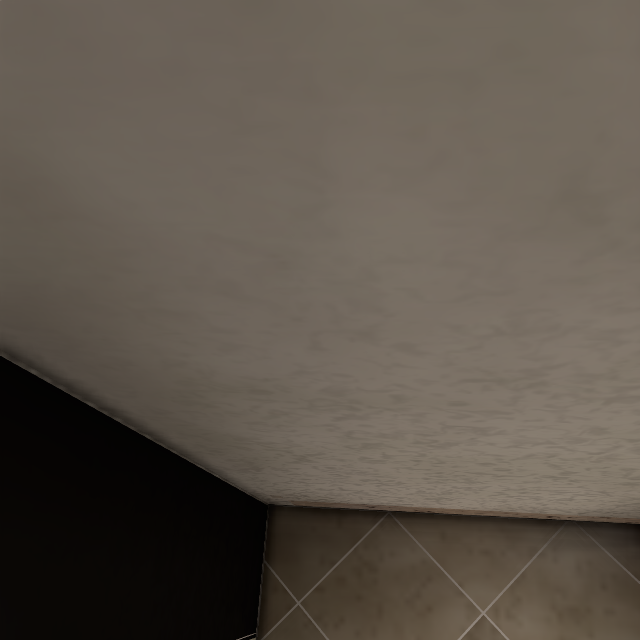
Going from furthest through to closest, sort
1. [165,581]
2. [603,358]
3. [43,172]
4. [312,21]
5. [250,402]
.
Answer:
1. [165,581]
2. [250,402]
3. [603,358]
4. [43,172]
5. [312,21]

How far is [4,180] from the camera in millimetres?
308

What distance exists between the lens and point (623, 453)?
80.7 centimetres

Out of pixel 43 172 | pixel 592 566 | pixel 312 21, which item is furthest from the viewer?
pixel 592 566

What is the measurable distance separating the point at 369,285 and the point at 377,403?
0.29 metres

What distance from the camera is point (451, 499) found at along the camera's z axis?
4.460 ft

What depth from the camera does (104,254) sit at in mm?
376

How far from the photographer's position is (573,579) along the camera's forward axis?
1542 mm

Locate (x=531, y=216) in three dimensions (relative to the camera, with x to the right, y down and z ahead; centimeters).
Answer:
(10.7, -5.2, 30.8)

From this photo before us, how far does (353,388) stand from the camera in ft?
2.00

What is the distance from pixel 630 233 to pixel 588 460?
63.9 cm

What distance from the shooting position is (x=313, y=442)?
87.0cm

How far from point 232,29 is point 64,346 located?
1.334 ft

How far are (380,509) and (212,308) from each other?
4.385 feet

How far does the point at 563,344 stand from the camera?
1.525ft

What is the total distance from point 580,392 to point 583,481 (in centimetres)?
53.9

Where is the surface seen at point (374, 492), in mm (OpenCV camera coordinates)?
(119, 378, 1333)

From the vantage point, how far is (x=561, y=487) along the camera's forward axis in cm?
110.4

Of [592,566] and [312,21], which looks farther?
[592,566]

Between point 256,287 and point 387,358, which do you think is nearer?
point 256,287

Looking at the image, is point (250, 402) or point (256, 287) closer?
point (256, 287)

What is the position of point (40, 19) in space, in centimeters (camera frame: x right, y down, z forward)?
(-9.9, -10.6, 21.4)

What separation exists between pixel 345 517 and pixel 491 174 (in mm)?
1518
